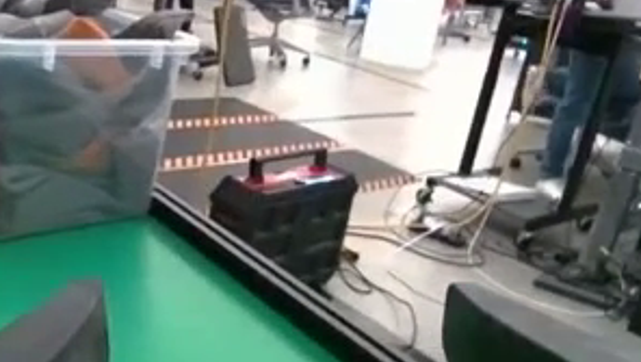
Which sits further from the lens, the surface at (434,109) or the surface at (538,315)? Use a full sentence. Between the surface at (434,109) and the surface at (538,315), the one that lies farther from the camera is the surface at (434,109).
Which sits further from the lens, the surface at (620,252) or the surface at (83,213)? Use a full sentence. Between the surface at (620,252) and the surface at (83,213), the one that lies farther from the camera is the surface at (620,252).
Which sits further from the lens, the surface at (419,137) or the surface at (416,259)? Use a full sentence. Between the surface at (419,137) and the surface at (416,259), the one that lies farther from the camera is the surface at (419,137).
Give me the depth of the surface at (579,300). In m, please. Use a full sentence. Measured from the camera, the surface at (579,300) is 3.19 m away.
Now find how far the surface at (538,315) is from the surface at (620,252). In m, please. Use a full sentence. The distance of the surface at (620,252) from the surface at (538,315) is about 3.39 m.
